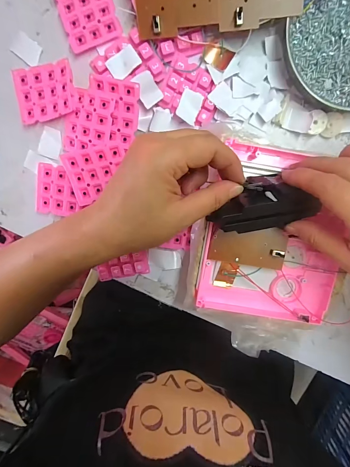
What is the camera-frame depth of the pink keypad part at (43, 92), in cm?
25.5
